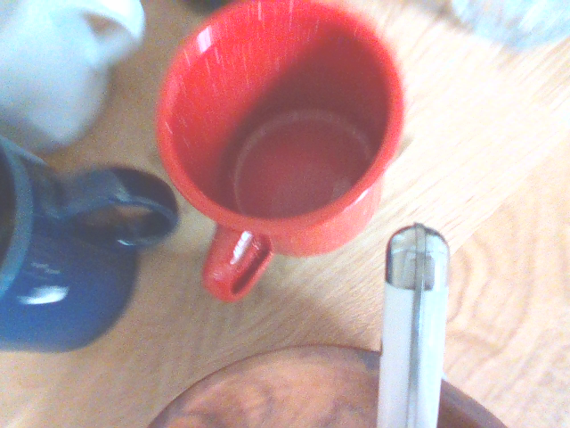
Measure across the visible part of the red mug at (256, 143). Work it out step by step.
True size: about 8.5 cm
Edge pixels: (168, 174), (401, 95)
Apparent size = sqrt((401 - 168)^2 + (174 - 95)^2) = 246 px
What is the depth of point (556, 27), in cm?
26.7
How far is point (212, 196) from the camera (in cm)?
23.0
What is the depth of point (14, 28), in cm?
21.1
